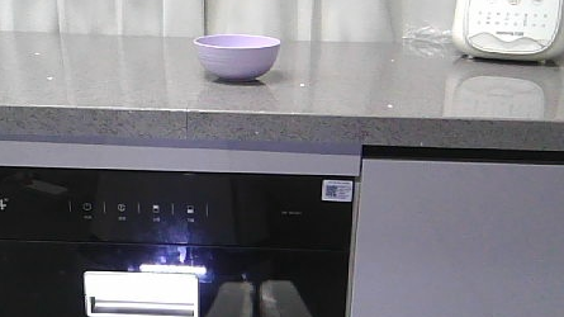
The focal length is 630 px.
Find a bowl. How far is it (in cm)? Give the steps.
Location: (232, 57)
Edge pixels: (199, 57), (275, 57)
Size in pixels = 275 - 199 = 76 px
Actual size ~ 11.2 cm
Depth = focal length * actual size / size in pixels = 630 * 11.2 / 76 = 92.8 cm
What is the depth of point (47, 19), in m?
1.41
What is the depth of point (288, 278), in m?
0.89
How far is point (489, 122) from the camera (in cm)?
77.6
